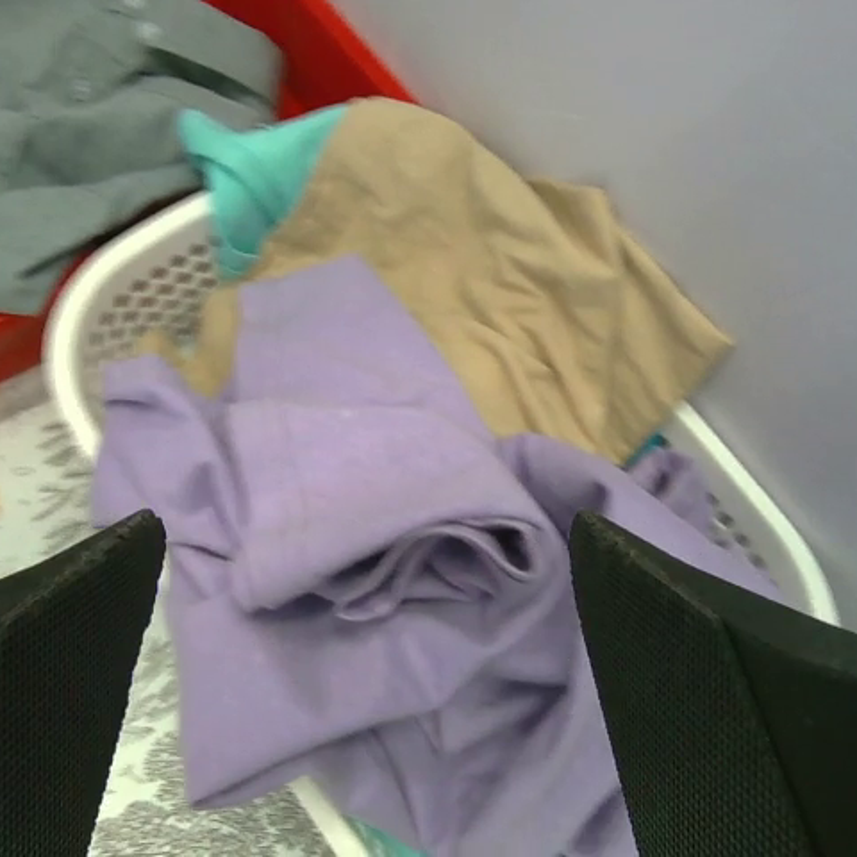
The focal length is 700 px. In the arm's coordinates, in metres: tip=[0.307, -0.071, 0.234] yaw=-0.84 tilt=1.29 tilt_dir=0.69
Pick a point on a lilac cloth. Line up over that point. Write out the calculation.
Lilac cloth: at (372, 606)
Going straight down, the gripper lands at: (335, 600)
Error right in the image: about 0.012 m
Error up in the image: about -0.001 m
Image right, in the arm's axes = (cos(yaw), sin(yaw)) = (cos(-0.84), sin(-0.84)) = (0.667, -0.745)
Image up, in the arm's axes = (-sin(yaw), cos(yaw)) = (0.745, 0.667)
Move = error right * image right + error up * image up = 0.012 * (0.667, -0.745) + (-0.001) * (0.745, 0.667) = (0.007, -0.010) m
Target = tip + move = (0.307, -0.071) + (0.007, -0.010) = (0.314, -0.081) m
Distance to move = sqrt(0.007^2 + (-0.010)^2) = 0.012 m
Lined up before the move (within 0.02 m)? 0.012 < 0.02, so yes
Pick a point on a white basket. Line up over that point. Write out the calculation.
White basket: at (152, 277)
Going straight down, the gripper lands at: (335, 600)
Error right in the image: about -0.088 m
Error up in the image: about 0.167 m
Image right, in the arm's axes = (cos(yaw), sin(yaw)) = (cos(-0.84), sin(-0.84)) = (0.667, -0.745)
Image up, in the arm's axes = (-sin(yaw), cos(yaw)) = (0.745, 0.667)
Move = error right * image right + error up * image up = -0.088 * (0.667, -0.745) + 0.167 * (0.745, 0.667) = (0.066, 0.177) m
Target = tip + move = (0.307, -0.071) + (0.066, 0.177) = (0.373, 0.106) m
Distance to move = sqrt(0.066^2 + 0.177^2) = 0.189 m
Lined up before the move (within 0.02 m)? 0.189 >= 0.02, so no
